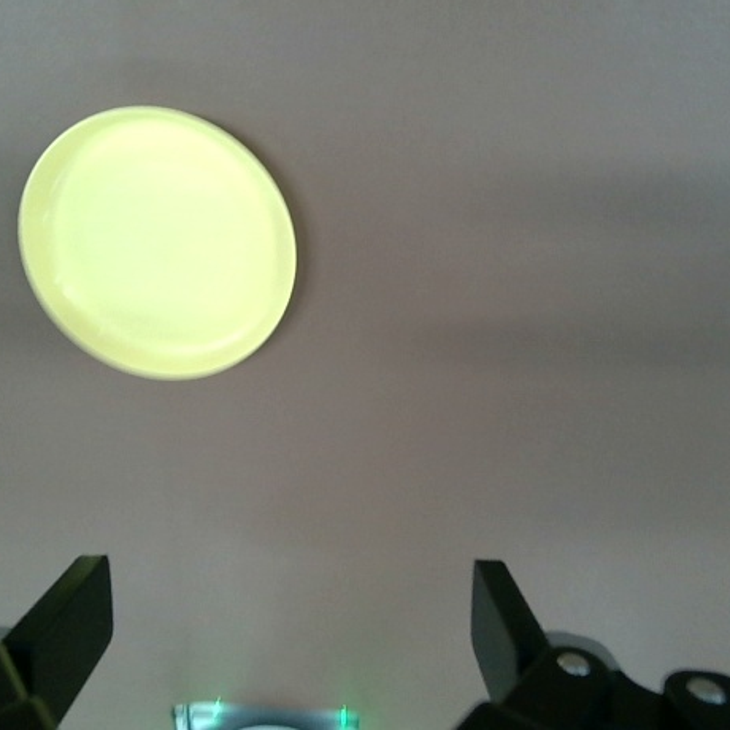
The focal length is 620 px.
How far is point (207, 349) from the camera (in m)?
0.457
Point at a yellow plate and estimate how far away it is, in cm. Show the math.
Location: (156, 238)
Edge pixels: (55, 141), (259, 345)
Span in pixels = sqrt((259 - 55)**2 + (345 - 141)**2) = 288 px
Real span ~ 18.9 cm
Depth = focal length * real span / span in pixels = 620 * 18.9 / 288 = 40.7 cm
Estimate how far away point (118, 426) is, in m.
0.496
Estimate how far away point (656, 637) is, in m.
0.581
